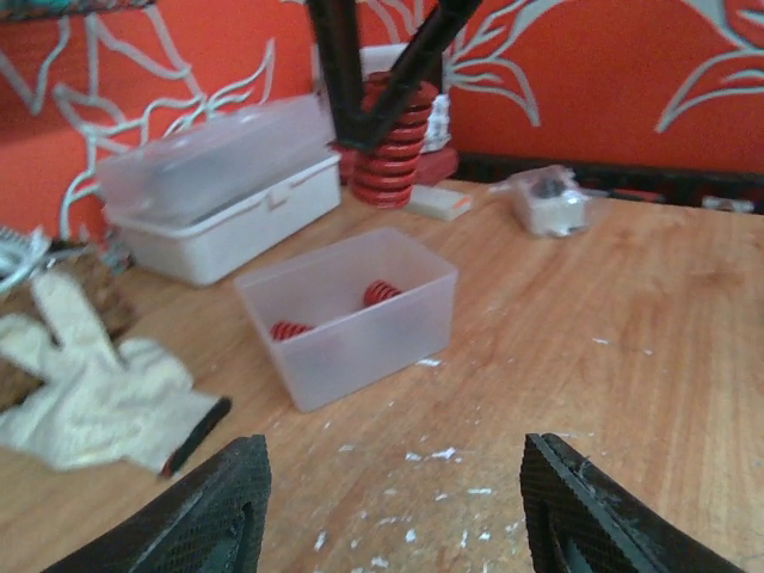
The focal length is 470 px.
How far should the end effector advance along its axis to be level with the white box at (199, 253)?

Around 379 millimetres.

How far should the end effector advance along its axis to be level with the large red spring at (383, 176)?

Around 127 millimetres.

How far should the end effector advance along its axis to be level with the glove?

Around 197 millimetres.

Identify whether the white box at (199, 253) is left or right of the gripper in the image.

Left.

My fingers vs the glove: how far apart, left to right?

212 millimetres to the left.

